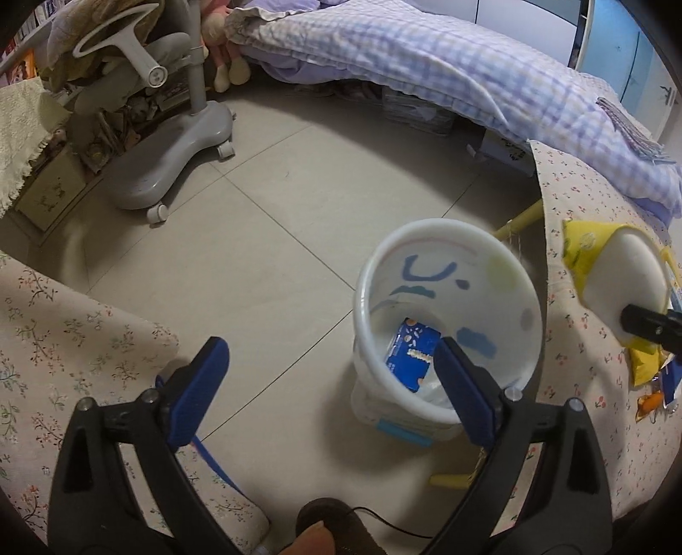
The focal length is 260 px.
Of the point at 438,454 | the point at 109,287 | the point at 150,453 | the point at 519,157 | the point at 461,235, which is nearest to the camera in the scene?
the point at 150,453

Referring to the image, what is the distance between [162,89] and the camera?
0.91 m

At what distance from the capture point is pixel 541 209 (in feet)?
1.25

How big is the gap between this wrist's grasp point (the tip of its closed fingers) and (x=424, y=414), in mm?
100

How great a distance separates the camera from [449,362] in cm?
9.3

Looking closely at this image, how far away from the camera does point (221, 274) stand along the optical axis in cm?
57.4

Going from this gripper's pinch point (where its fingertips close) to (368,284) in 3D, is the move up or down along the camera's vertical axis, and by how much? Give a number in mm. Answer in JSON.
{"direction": "up", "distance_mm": 23}

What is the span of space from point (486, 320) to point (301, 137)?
2.660ft

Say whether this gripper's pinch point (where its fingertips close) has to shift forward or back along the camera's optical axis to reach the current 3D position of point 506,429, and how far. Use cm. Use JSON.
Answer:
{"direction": "back", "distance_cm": 7.8}

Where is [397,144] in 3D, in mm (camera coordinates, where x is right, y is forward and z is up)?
(221, 791, 416)

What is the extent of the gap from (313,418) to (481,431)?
42.9 cm

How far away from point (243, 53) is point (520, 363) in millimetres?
1413

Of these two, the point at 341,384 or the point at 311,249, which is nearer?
the point at 341,384

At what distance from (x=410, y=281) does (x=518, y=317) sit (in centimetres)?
14.7

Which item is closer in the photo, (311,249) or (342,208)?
(311,249)

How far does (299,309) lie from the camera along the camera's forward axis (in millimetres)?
528

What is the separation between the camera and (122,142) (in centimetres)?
87.3

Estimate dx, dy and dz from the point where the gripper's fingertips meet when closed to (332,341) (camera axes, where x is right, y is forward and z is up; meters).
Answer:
(0.003, 0.363, -0.104)

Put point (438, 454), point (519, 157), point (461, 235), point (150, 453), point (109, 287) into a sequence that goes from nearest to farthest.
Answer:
point (150, 453) → point (461, 235) → point (438, 454) → point (109, 287) → point (519, 157)

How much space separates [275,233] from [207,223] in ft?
0.68

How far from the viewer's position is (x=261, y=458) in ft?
1.25

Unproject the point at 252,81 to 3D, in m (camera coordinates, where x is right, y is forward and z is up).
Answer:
(-0.423, 1.106, 1.013)

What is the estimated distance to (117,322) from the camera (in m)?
0.26

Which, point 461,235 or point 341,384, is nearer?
point 461,235

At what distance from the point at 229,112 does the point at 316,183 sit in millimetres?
527

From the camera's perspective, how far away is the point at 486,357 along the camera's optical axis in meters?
0.26

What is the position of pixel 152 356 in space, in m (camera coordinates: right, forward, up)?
(-0.285, 0.333, -0.138)
